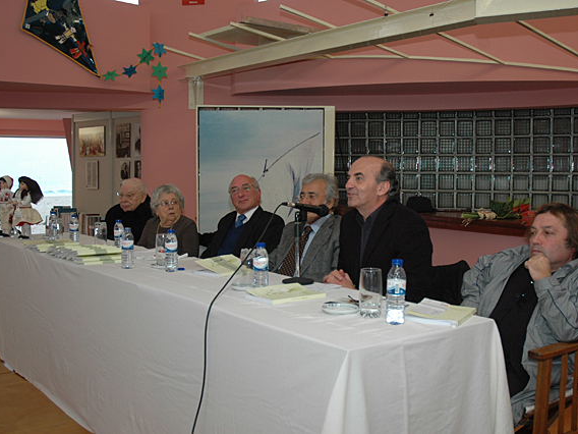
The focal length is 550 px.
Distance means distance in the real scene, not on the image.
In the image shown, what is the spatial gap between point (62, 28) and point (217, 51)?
174cm

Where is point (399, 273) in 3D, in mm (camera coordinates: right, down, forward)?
(366, 187, 1815)

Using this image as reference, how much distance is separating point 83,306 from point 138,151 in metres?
4.84

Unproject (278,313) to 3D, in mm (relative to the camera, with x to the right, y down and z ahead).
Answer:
(-36, 325, 1859)

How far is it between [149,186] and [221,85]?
1.58 metres

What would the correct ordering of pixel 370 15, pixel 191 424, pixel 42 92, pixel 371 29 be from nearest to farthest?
pixel 191 424 → pixel 371 29 → pixel 370 15 → pixel 42 92

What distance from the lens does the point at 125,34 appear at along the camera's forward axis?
260 inches

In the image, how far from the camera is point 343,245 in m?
3.03

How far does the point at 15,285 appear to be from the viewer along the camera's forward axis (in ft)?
11.8

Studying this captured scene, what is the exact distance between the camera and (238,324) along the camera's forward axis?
5.96 ft

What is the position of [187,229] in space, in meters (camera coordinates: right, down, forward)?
(-0.72, 0.09, 3.92)

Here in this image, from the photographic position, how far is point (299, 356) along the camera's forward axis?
1.57m

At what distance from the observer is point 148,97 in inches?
271

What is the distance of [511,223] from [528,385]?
255cm

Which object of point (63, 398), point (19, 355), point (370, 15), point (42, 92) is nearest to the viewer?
point (63, 398)

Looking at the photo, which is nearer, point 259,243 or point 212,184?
point 259,243

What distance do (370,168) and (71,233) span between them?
2387 mm

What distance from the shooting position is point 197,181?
5957 millimetres

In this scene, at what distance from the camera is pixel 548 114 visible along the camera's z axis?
622 centimetres

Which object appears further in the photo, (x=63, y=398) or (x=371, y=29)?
(x=371, y=29)

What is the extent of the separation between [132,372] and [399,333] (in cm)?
126

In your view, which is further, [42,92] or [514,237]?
[42,92]

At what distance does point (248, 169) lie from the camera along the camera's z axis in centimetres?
590
